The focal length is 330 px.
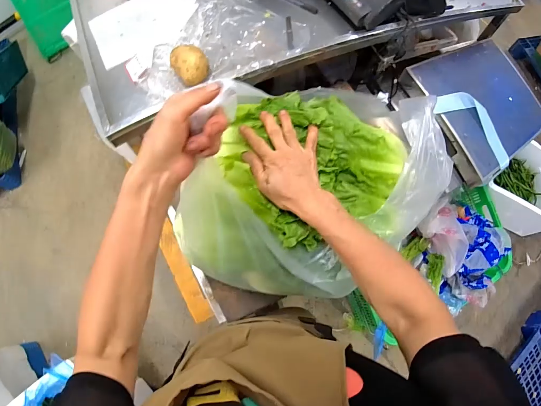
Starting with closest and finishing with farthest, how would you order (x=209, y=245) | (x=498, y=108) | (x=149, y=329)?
(x=209, y=245) → (x=498, y=108) → (x=149, y=329)

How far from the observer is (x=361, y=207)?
51.5cm

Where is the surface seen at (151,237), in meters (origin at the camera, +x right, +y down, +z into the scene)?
(-0.125, 0.036, 0.327)

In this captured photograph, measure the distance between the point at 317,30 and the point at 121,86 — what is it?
0.479 metres

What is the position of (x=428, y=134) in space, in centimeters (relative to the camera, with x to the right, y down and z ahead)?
(24.1, -10.4, 45.0)

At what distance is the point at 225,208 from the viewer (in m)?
0.433

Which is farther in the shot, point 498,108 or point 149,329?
point 149,329

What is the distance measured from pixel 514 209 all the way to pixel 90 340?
1.755 metres

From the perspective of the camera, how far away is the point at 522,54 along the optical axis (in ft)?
5.949

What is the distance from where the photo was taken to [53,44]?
1471mm

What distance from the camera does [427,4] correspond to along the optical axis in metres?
0.718

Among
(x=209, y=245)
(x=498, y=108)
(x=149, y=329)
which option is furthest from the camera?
(x=149, y=329)

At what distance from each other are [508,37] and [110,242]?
2879 millimetres

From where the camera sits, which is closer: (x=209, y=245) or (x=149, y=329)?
(x=209, y=245)

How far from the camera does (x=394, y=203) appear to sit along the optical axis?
0.478 metres

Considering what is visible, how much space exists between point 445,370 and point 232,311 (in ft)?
1.845

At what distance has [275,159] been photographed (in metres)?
0.459

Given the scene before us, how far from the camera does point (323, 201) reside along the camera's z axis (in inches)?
16.94

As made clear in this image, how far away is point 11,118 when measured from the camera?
1.402m

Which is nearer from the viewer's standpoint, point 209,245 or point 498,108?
point 209,245

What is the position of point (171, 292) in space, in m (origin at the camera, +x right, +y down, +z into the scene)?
(-0.415, 0.379, 1.309)

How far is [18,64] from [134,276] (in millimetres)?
1694

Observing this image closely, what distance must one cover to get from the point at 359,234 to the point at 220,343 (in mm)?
230
